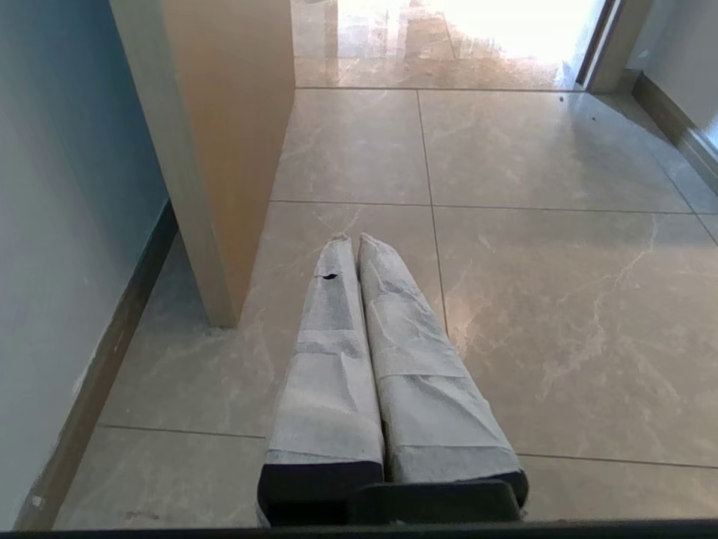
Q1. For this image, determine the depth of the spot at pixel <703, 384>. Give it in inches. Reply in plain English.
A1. Relative to the camera, the spot at pixel <703, 384> sits at a depth of 34.8 inches.

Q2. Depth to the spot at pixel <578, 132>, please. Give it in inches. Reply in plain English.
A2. The spot at pixel <578, 132> has a depth from the camera of 58.0 inches.

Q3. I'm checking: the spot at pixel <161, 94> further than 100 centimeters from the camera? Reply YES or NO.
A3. NO.

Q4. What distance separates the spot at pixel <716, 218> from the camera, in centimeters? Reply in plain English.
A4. The distance between the lens and the spot at pixel <716, 218> is 120.7 centimeters.

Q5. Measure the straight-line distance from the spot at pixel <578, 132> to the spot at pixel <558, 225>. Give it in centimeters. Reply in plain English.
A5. A string stretched from the spot at pixel <578, 132> to the spot at pixel <558, 225> would measure 45.3 centimeters.

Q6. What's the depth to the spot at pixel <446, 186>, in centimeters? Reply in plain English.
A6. From the viewpoint of this photo, the spot at pixel <446, 186> is 127.3 centimeters away.

